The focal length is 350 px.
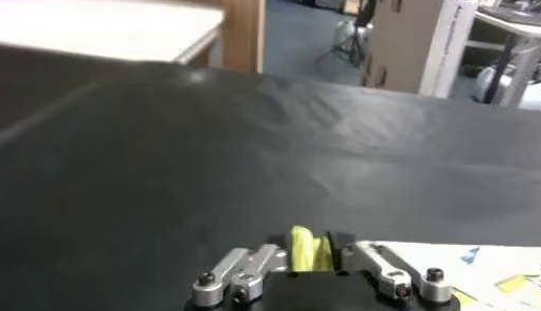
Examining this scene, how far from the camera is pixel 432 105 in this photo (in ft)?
1.600

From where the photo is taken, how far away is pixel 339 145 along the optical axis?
14.68 inches

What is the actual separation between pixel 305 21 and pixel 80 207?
4.954m

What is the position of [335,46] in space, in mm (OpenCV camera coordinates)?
(689, -1142, 3591)

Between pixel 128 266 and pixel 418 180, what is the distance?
0.260 metres

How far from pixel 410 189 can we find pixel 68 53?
54.2 cm

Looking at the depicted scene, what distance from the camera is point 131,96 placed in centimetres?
43.9

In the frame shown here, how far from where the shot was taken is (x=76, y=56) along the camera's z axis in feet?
1.785

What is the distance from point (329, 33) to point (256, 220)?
443.1 centimetres

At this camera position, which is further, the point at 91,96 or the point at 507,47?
the point at 507,47

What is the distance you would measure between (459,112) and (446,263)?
32.3cm

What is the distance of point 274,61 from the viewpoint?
3206 millimetres

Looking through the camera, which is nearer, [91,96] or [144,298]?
[144,298]

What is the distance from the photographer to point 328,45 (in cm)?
384.3

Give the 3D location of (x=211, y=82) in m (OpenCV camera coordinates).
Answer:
(-0.082, -0.103, 0.496)

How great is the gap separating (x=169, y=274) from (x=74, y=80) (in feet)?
1.167

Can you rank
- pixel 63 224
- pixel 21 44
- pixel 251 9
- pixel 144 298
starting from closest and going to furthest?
1. pixel 144 298
2. pixel 63 224
3. pixel 21 44
4. pixel 251 9

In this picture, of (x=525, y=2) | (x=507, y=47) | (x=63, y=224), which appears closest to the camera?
(x=63, y=224)

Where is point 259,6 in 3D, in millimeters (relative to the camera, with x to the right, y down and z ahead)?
(-27, -399, 931)

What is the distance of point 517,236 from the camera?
267 millimetres

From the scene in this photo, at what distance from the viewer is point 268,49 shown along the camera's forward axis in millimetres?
3478

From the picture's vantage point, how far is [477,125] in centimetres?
44.1

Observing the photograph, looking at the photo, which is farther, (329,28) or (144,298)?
(329,28)
